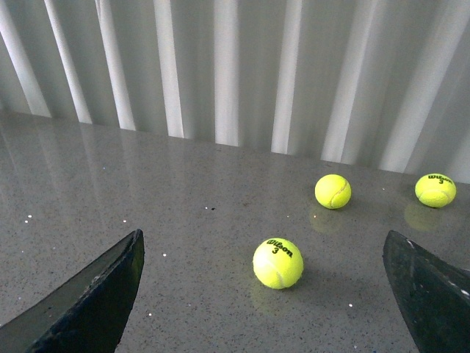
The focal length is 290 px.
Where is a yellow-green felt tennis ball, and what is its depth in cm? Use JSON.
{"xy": [277, 261], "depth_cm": 37.6}
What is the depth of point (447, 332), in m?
0.07
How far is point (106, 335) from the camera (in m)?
0.08
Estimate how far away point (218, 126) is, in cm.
77.3
